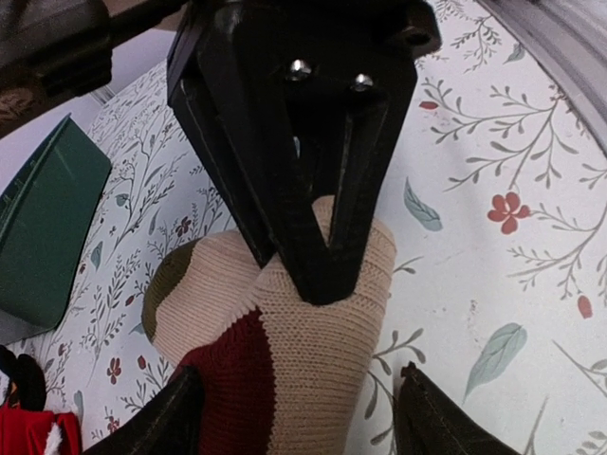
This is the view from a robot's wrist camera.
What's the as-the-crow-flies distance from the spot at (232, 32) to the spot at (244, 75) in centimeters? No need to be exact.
It comes to 1 cm.
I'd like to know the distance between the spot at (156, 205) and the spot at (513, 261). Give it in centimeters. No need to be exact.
It's about 23 cm.
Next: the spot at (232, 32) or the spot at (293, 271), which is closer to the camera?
The spot at (232, 32) is closest.
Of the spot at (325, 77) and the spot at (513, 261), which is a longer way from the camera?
The spot at (513, 261) is more distant.
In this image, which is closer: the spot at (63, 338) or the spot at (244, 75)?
Pretty sure it's the spot at (244, 75).
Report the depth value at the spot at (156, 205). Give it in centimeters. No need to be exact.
It's roughly 24 cm from the lens.
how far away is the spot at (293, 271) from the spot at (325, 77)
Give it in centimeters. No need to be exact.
Estimated: 5 cm.
